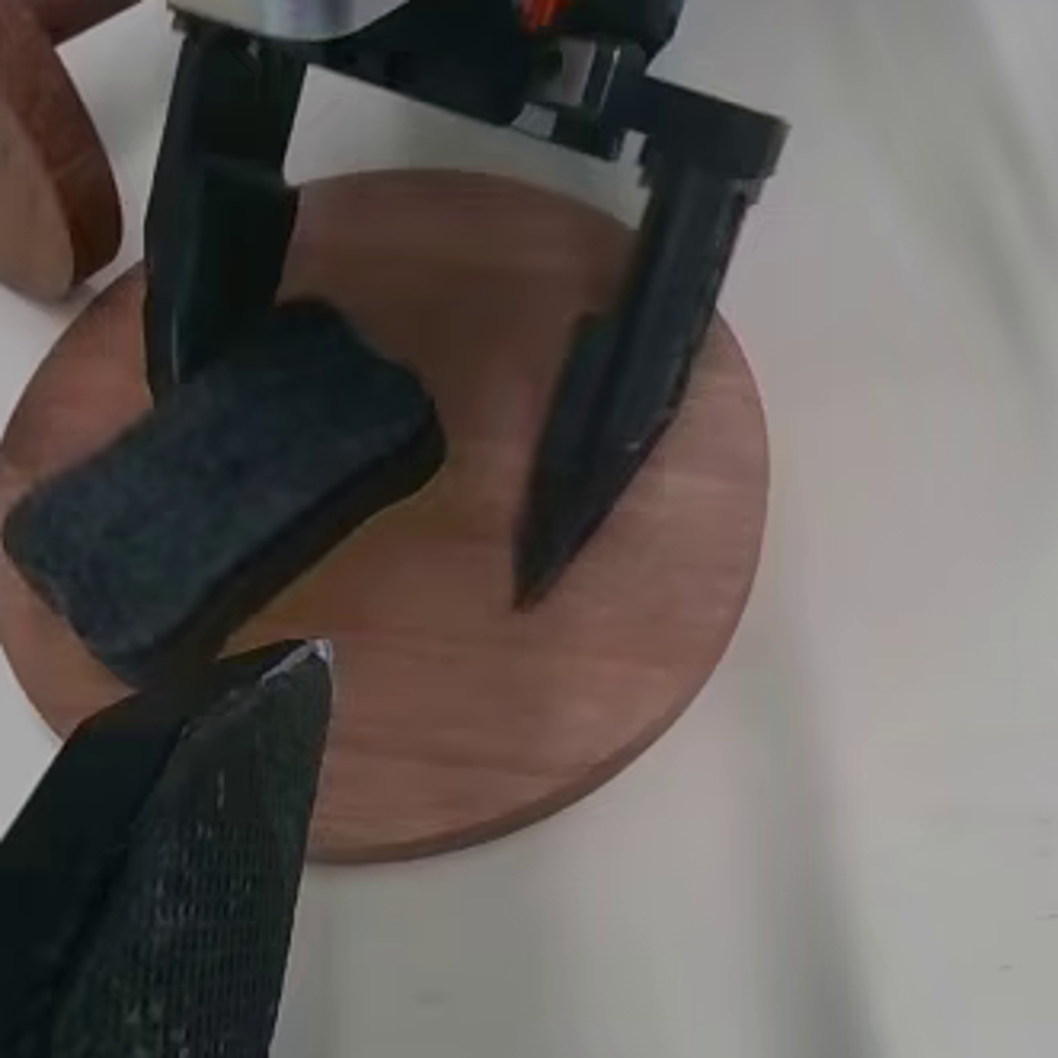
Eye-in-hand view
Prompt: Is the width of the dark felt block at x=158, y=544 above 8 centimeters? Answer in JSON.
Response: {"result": false}

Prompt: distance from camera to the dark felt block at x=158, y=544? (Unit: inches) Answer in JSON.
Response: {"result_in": 7.7}

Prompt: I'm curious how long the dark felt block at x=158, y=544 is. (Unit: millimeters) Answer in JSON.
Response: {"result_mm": 65}

